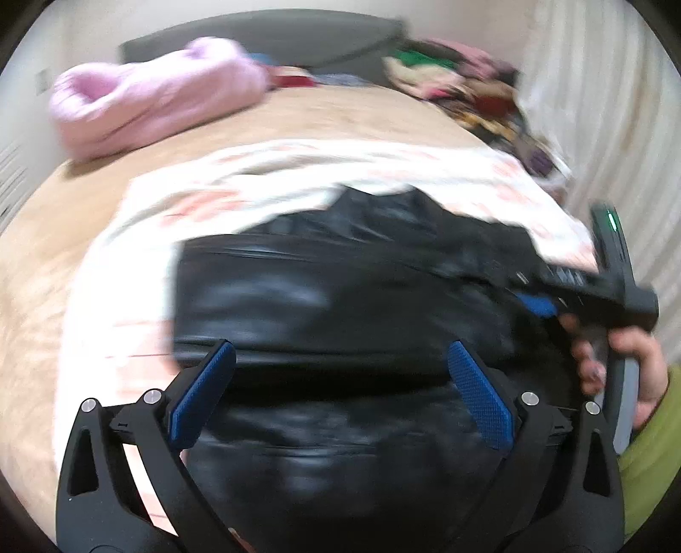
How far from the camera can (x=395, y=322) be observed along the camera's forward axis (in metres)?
0.214

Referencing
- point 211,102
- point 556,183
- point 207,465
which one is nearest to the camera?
point 207,465

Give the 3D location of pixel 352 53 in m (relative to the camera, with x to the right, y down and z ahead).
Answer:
(0.082, -1.456, 1.296)

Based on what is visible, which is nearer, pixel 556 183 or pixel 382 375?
pixel 382 375

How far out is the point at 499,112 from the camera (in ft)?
4.063

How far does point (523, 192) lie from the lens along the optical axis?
0.498 metres

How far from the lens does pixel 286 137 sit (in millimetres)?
569

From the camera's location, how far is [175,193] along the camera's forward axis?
13.20 inches

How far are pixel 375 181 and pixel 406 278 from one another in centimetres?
23.7

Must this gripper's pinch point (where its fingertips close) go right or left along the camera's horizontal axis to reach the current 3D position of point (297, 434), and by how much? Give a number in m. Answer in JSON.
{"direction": "left", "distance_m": 0.030}

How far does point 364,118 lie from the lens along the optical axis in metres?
0.752

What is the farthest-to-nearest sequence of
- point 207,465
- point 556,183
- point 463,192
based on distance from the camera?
point 556,183 → point 463,192 → point 207,465

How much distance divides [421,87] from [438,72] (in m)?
0.151

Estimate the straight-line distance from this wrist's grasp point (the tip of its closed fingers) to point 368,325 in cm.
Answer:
8.2

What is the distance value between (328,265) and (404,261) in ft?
0.255

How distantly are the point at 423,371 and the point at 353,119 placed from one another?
2.549ft

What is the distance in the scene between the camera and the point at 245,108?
31.22 inches

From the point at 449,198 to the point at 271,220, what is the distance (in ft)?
1.003

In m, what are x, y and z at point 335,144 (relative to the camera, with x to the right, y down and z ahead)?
(-0.011, -0.271, 0.509)

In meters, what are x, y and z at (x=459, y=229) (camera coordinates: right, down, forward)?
(0.158, -0.058, 0.321)

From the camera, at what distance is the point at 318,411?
17.7 centimetres

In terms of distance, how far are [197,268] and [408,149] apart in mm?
524

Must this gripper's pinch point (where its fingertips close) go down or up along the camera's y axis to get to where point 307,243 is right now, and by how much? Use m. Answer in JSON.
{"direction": "up", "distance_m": 0.065}

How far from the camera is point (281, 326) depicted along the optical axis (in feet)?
0.644

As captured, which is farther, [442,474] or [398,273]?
[398,273]

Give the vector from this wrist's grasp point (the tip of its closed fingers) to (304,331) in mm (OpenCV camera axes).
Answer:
(-27, 10, 66)

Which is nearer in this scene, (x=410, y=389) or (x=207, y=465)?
(x=207, y=465)
